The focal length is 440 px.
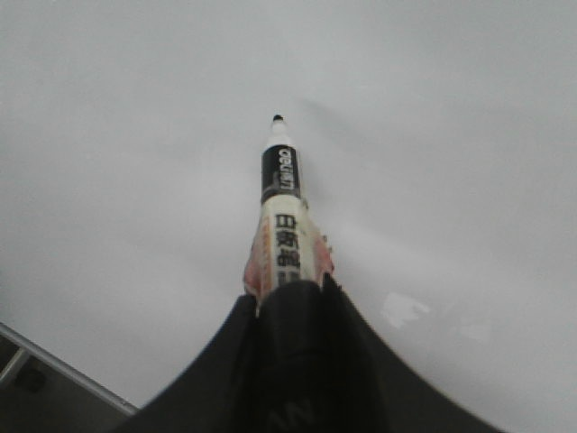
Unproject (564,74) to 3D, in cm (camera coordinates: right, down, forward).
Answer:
(10.5, -4.9, 16.8)

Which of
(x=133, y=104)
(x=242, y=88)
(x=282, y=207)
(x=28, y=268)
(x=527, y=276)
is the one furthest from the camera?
(x=28, y=268)

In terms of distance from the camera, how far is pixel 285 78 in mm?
220

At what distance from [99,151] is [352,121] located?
18.0cm

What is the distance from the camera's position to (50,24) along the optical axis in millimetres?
275

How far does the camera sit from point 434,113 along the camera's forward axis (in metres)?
0.195

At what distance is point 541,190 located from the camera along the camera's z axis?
188 millimetres

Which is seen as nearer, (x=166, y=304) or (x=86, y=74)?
(x=86, y=74)

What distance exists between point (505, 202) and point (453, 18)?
0.265 ft

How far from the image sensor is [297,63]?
215 mm

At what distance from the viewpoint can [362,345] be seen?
0.277 ft

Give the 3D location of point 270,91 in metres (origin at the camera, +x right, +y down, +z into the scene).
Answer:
(-0.008, -0.058, 0.227)

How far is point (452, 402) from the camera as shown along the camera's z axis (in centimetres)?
7.0

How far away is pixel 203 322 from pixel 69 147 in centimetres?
15.5

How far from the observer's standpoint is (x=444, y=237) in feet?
0.706

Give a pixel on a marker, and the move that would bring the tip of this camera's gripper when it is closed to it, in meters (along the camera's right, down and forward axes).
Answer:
(286, 217), offset (-0.003, -0.028, 0.015)

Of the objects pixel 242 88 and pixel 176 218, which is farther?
pixel 176 218

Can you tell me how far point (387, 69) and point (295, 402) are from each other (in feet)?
0.521
